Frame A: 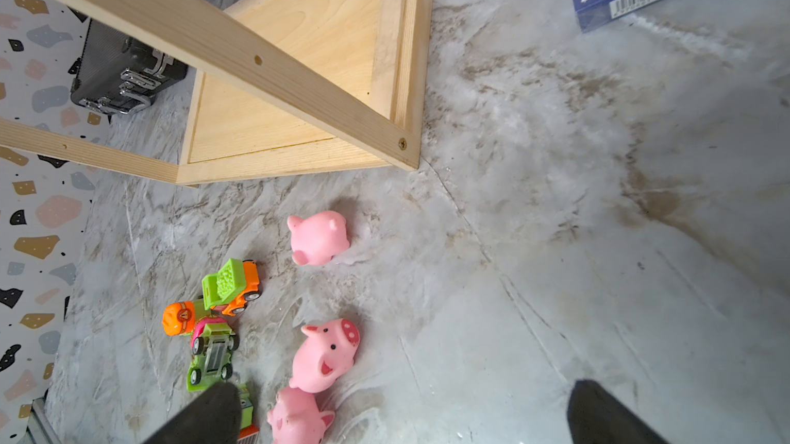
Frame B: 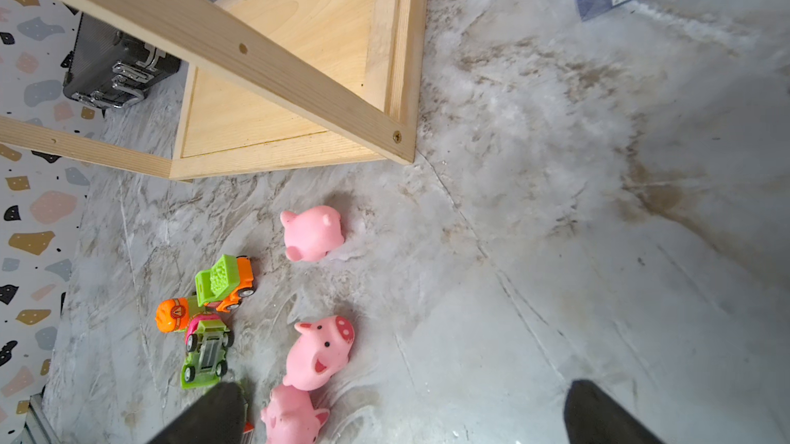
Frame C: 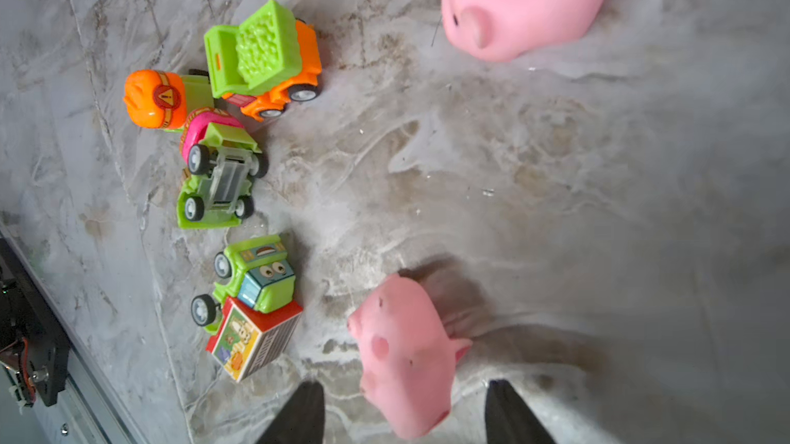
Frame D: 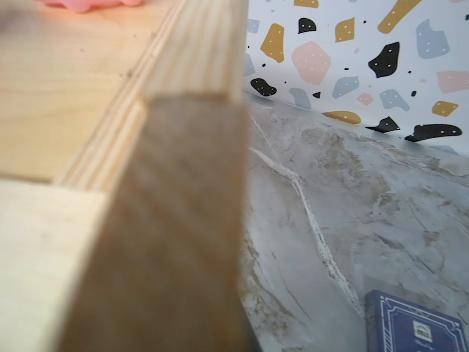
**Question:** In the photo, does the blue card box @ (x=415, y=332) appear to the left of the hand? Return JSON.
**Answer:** {"estimate": false}

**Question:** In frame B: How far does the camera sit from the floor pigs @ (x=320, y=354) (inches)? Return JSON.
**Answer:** {"estimate_in": 7.9}

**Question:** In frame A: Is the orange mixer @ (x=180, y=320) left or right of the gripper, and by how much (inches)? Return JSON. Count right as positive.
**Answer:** {"right_in": -7.6}

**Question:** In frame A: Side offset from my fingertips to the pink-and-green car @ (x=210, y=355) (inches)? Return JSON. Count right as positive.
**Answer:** {"right_in": -6.3}

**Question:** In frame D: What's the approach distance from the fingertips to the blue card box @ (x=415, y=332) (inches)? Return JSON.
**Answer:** {"estimate_in": 1.6}

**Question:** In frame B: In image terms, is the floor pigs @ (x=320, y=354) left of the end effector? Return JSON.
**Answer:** {"estimate": true}

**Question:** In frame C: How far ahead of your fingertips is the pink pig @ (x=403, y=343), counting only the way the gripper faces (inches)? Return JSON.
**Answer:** {"estimate_in": 0.6}

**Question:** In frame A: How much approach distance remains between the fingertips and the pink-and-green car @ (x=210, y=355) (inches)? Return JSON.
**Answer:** {"estimate_in": 5.3}

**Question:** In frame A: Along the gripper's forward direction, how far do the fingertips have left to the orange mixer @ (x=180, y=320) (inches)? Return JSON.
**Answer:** {"estimate_in": 6.2}

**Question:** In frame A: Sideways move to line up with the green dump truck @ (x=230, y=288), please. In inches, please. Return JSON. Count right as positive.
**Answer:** {"right_in": -5.5}

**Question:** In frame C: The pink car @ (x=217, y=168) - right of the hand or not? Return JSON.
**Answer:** {"estimate": false}

